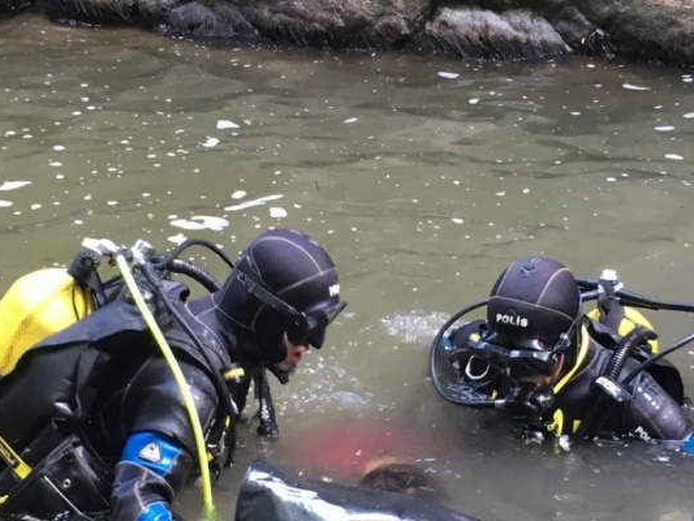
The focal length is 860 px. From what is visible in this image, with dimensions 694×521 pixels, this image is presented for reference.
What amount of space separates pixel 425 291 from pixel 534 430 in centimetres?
137

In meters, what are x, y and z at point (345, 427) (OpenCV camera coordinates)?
(-0.01, 0.72, 3.72)

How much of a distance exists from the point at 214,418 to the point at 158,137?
448 centimetres

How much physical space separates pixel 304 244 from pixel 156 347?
2.00 feet

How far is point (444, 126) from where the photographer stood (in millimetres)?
7285

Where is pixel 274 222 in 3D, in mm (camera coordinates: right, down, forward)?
(-455, -240, 5360)

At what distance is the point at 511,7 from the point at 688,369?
684 cm

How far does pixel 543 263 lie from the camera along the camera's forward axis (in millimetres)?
3371

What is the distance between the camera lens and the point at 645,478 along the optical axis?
3.34 metres

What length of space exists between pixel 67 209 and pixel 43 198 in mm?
241

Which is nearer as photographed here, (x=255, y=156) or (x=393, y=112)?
(x=255, y=156)

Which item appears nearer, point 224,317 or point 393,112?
point 224,317

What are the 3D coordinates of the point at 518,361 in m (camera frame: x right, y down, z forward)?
(0.65, 0.38, 3.25)

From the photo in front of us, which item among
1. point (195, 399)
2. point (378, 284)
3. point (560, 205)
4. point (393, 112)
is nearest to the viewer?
point (195, 399)

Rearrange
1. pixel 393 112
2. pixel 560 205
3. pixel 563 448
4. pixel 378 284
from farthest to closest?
1. pixel 393 112
2. pixel 560 205
3. pixel 378 284
4. pixel 563 448

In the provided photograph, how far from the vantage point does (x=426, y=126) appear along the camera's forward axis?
23.9 ft

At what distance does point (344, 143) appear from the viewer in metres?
6.83

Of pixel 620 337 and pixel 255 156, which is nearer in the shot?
pixel 620 337

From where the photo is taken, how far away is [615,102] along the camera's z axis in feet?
26.4

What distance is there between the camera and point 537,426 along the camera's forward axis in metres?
3.53

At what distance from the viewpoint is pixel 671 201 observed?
19.1 feet

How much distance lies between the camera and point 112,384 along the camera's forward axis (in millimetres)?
2737

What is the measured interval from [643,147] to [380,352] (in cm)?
362
